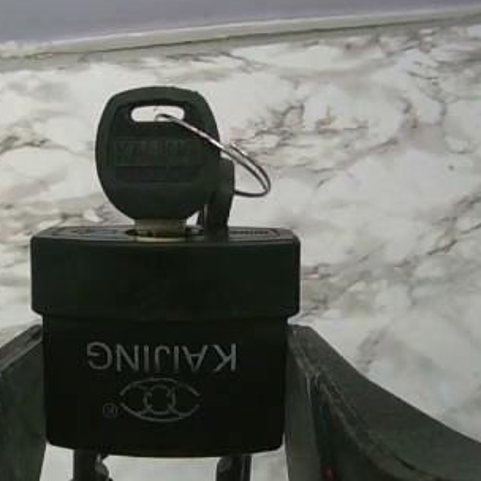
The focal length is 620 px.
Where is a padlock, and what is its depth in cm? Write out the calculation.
Location: (165, 321)
Edge pixels: (165, 89), (165, 456)
Apparent span = 456 − 89 = 367 px
Physical span ≈ 7.7 cm
Distance from the camera = focal length × physical span ÷ apparent span = 620 × 7.7 ÷ 367 = 13.0 cm
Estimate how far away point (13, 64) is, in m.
0.478
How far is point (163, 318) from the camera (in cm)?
12.4
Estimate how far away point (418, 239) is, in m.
0.454
